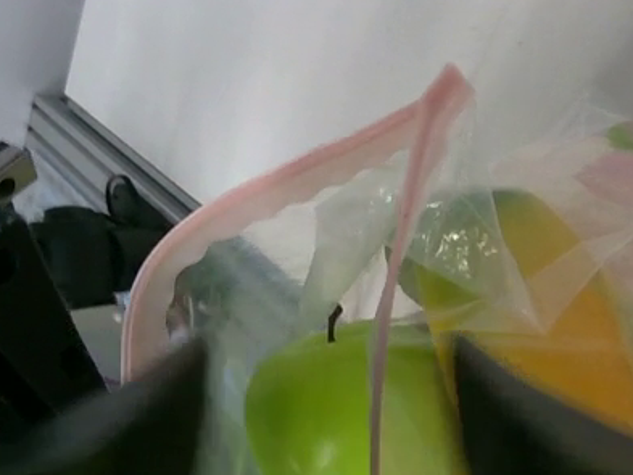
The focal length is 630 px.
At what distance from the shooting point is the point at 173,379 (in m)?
0.108

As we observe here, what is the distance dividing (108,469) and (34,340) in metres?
0.095

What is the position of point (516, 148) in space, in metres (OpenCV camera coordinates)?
(0.128, -0.056, 0.404)

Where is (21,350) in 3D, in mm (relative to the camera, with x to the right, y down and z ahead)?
(-73, 28, 156)

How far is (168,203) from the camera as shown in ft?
2.063

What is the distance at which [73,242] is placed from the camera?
21.06 inches

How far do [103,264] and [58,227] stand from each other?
4.8cm

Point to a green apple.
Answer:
[334, 427]

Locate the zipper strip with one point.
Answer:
[397, 266]

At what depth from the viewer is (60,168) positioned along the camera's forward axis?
766mm

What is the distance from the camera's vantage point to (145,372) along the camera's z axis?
0.368 feet

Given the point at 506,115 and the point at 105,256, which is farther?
the point at 105,256

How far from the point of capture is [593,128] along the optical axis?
1.222 feet

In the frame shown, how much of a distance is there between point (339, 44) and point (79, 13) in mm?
418

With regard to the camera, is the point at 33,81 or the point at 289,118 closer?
the point at 289,118

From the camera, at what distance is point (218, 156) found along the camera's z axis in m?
0.590

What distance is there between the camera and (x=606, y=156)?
36.4 centimetres

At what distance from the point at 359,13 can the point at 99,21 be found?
1.203ft

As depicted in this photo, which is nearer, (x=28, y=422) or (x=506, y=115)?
(x=28, y=422)
